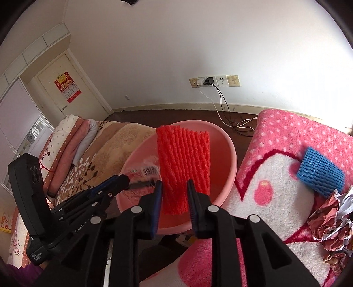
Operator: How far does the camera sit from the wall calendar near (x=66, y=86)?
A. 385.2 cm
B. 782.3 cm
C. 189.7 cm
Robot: C
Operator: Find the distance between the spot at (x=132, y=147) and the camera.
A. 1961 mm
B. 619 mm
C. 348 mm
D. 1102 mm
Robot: C
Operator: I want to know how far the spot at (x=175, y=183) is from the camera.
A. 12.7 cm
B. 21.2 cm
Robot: A
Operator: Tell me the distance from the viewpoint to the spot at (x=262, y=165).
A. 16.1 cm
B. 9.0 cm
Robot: A
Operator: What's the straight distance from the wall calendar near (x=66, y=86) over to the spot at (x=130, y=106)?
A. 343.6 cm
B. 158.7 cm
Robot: B
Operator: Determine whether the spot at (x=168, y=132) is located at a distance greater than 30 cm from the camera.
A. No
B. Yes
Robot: A
